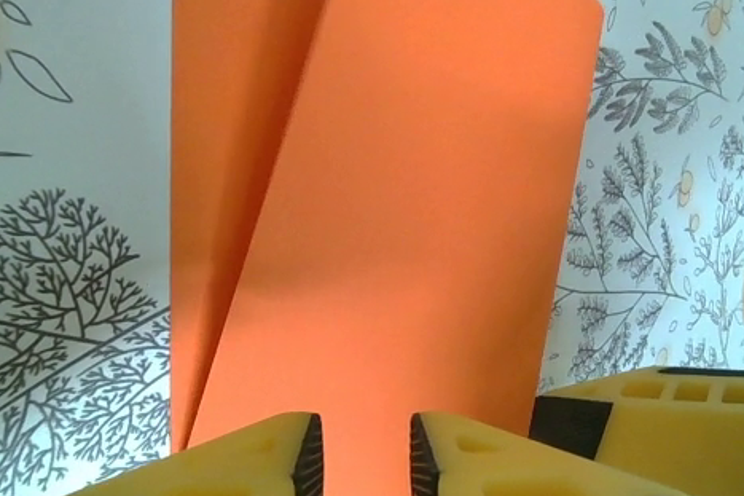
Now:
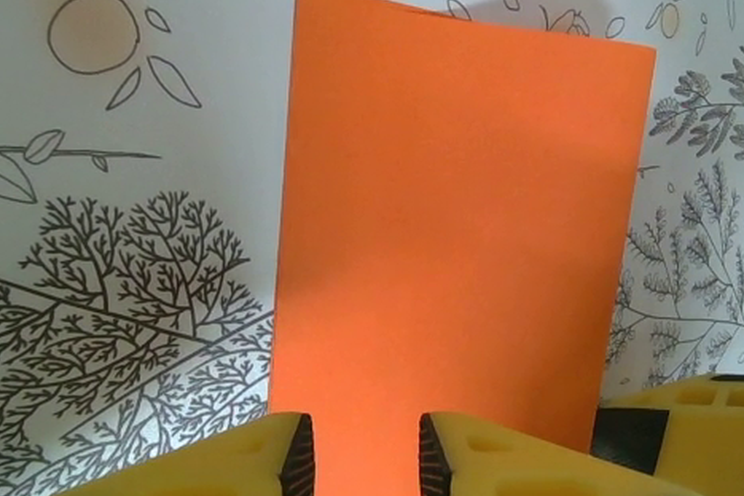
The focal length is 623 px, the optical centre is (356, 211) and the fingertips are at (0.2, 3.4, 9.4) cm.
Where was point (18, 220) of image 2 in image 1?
out of view
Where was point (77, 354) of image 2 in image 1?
out of view
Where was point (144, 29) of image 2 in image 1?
[0, 22]
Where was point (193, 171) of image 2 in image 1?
[68, 168]
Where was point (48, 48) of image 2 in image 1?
out of view
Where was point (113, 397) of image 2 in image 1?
out of view
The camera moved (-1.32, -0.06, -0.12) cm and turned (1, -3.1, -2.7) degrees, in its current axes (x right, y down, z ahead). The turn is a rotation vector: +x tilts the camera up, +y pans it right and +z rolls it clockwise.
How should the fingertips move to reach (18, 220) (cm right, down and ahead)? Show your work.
Same point in image 1: out of view, so can't triangulate
Depth by eye ≈ 8.7 cm
Right of the camera = (x - centre x) × depth / focal length = (18 - 356) × 8.7 / 623 = -4.7 cm
Down from the camera = (y - centre y) × depth / focal length = (220 - 211) × 8.7 / 623 = 0.1 cm
Offset = (right, down, depth) - fingertips = (-4.7, 0.1, 8.7) - (0.2, 3.4, 9.4) = (-4.9, -3.3, -0.7) cm
Would the fingertips close on that exact spot? no
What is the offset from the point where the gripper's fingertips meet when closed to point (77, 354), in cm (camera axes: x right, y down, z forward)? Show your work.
Same point in image 1: out of view, so can't triangulate
Depth by eye ≈ 9.5 cm
Right of the camera = (x - centre x) × depth / focal length = (77 - 356) × 9.5 / 623 = -4.3 cm
Down from the camera = (y - centre y) × depth / focal length = (354 - 211) × 9.5 / 623 = 2.2 cm
Offset = (right, down, depth) - fingertips = (-4.3, 2.2, 9.5) - (0.2, 3.4, 9.4) = (-4.5, -1.2, 0.1) cm
Would the fingertips close on that exact spot? maybe
